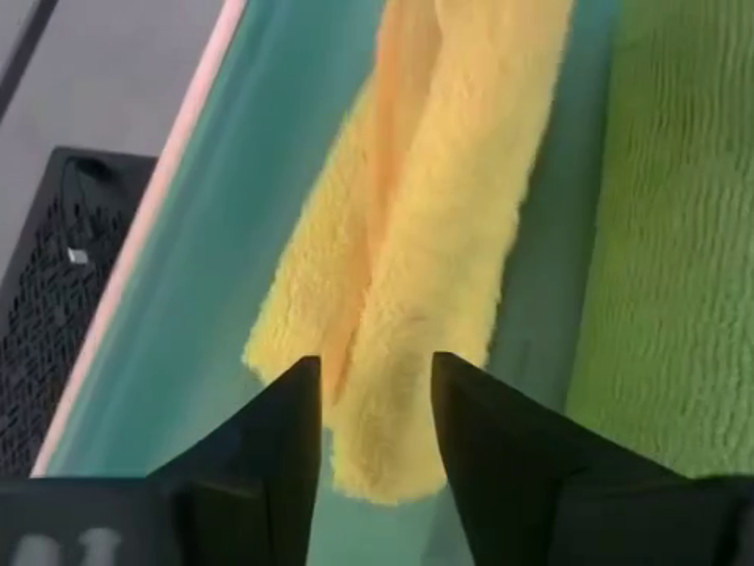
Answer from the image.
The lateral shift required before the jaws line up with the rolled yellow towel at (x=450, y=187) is 2.1 centimeters right.
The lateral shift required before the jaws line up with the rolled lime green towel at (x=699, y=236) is 7.8 centimeters right.
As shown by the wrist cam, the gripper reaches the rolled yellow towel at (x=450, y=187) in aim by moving up.
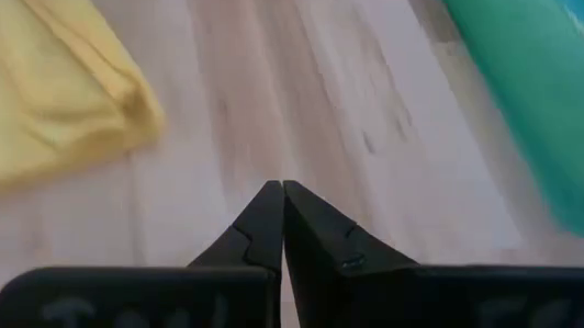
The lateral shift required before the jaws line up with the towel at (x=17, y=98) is 12.9 centimeters left.
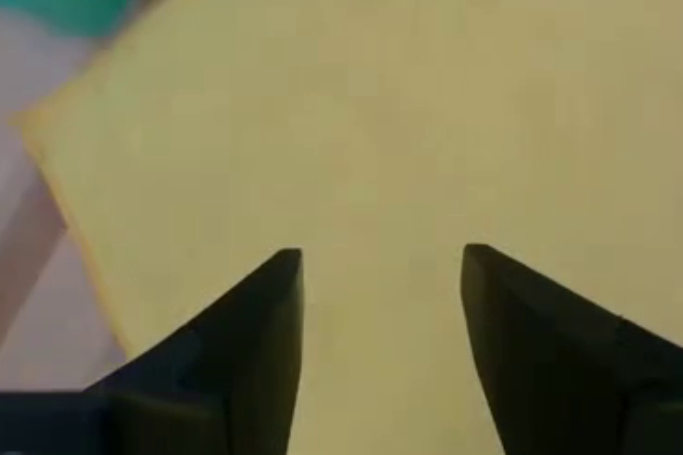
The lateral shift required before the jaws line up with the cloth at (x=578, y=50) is 7.2 centimeters right.
